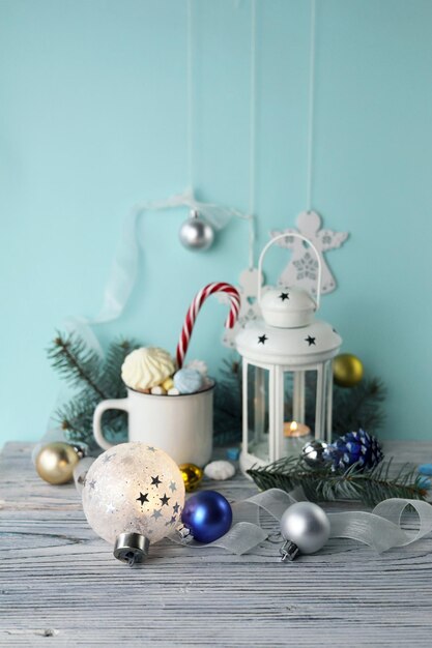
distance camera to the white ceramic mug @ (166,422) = 115.4 cm
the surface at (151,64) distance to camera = 122.6 cm
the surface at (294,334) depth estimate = 112.9 cm
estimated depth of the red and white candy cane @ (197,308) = 119.6 cm
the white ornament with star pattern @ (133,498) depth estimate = 99.3 cm
